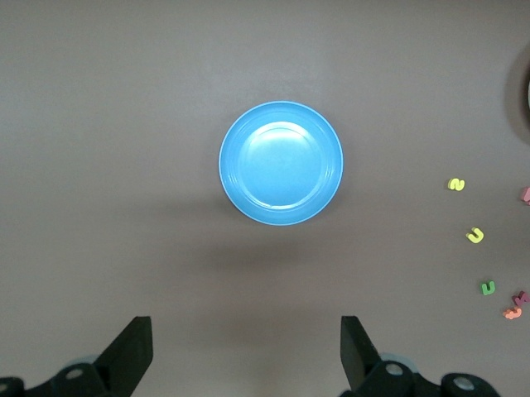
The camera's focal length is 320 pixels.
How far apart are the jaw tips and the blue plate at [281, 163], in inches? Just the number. 15.1
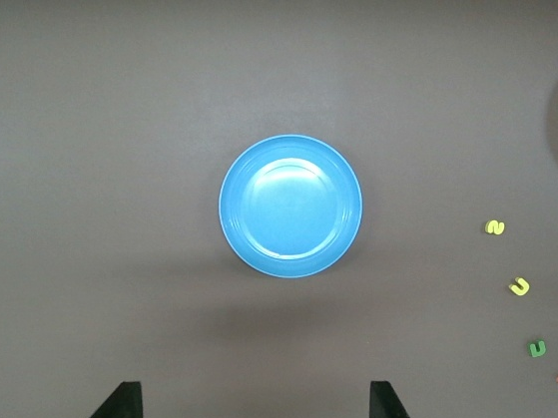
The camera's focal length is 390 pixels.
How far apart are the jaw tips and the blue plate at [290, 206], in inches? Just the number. 15.8
